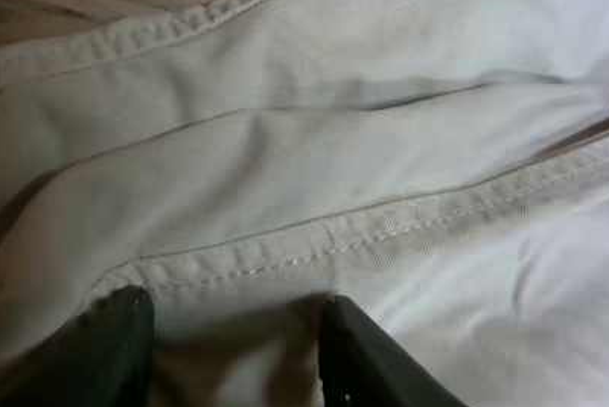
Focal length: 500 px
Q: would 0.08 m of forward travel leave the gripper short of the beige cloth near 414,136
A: No.
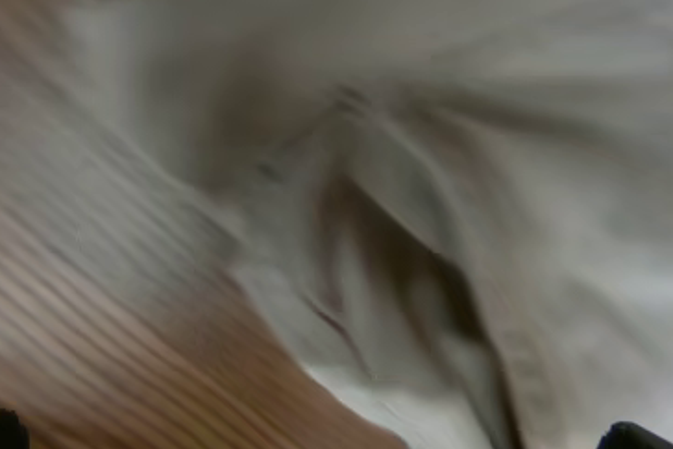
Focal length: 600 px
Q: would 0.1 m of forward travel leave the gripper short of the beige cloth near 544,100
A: No.
